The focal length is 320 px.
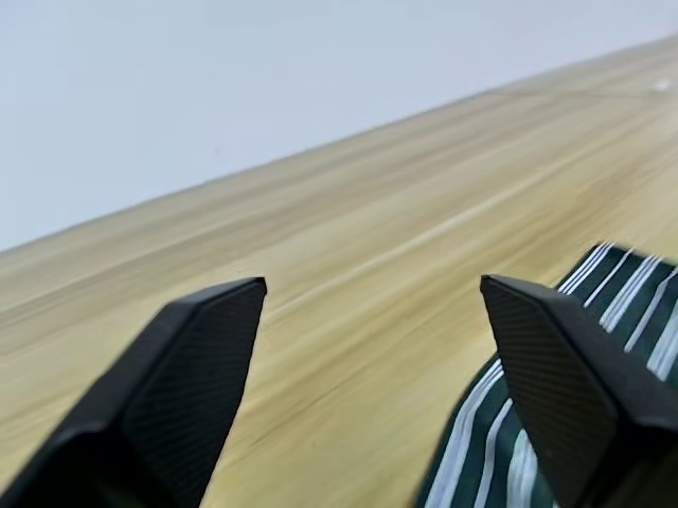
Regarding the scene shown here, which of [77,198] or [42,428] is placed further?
[77,198]

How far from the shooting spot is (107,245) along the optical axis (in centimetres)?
45.7

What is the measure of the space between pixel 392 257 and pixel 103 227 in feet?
1.500

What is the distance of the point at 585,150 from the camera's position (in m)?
0.438

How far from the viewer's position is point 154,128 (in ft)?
1.514

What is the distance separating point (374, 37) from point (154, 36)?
35.0cm

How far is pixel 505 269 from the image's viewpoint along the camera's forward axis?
0.282 m

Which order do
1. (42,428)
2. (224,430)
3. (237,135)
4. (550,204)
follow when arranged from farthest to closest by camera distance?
(237,135) → (550,204) → (42,428) → (224,430)

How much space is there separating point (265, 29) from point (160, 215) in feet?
1.069

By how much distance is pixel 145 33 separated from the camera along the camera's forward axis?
41.2 cm

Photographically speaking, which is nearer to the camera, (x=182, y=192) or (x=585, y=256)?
(x=585, y=256)

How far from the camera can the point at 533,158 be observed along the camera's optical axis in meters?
0.443

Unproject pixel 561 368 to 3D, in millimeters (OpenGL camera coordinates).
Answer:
(41, -18, -61)

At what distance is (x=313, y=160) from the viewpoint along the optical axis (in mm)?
581

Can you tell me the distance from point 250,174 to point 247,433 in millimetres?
472

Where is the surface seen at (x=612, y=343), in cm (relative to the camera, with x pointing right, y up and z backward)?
(4.9, -1.3, -5.9)

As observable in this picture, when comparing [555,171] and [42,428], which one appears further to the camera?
[555,171]

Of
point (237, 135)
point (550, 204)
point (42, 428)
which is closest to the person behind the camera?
point (42, 428)

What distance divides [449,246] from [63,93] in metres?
0.503

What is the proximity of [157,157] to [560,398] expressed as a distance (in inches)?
22.05

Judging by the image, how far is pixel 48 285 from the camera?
1.305ft

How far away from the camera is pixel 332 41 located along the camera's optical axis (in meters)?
0.538

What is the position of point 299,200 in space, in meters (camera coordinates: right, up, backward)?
(-0.069, 0.105, -0.474)
